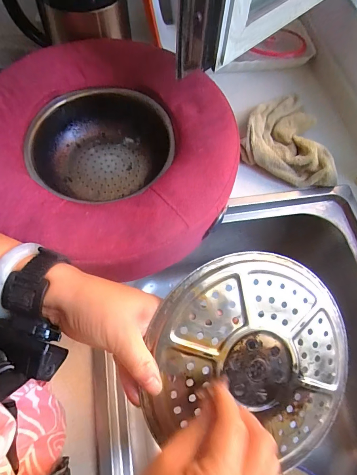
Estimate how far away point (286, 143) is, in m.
0.553
